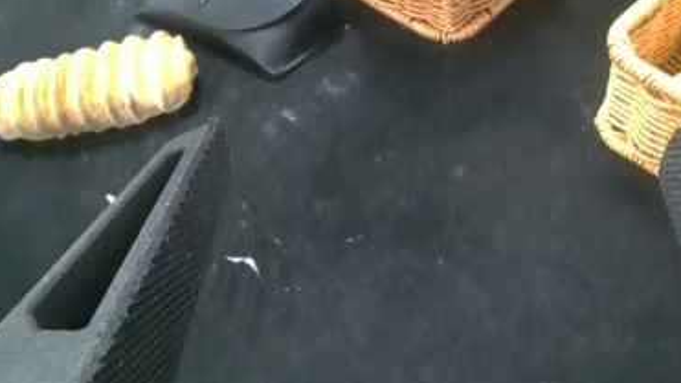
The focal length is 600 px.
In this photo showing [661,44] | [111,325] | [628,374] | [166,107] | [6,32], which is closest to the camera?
[111,325]

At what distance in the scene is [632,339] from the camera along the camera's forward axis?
26.7 cm

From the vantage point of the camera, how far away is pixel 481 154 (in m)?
0.345

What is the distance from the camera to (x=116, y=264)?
0.333 feet

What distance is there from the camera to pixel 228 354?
31.9 centimetres

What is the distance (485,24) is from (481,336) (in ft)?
0.718

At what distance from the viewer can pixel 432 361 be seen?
0.288 metres

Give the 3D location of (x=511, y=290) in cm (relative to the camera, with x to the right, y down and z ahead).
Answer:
(8.7, 5.0, 29.6)

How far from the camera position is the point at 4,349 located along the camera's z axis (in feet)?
0.274

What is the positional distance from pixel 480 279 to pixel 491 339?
0.105 ft

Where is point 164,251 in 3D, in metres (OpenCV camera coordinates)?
(-0.028, 0.010, 0.101)

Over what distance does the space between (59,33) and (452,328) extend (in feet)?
1.356

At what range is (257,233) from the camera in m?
0.356

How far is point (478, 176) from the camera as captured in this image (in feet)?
1.105

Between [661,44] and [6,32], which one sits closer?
[661,44]

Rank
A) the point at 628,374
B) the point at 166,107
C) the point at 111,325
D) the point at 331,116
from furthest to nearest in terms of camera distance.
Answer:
the point at 166,107, the point at 331,116, the point at 628,374, the point at 111,325

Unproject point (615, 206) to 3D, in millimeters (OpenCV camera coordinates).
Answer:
(147, 8, 305)

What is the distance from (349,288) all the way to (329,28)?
0.200 m

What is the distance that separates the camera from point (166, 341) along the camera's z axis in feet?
0.333

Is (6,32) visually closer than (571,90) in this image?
No

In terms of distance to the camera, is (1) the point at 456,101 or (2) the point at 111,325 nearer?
(2) the point at 111,325

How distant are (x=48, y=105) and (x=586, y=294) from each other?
1.181ft

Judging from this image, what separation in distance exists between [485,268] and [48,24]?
429 mm
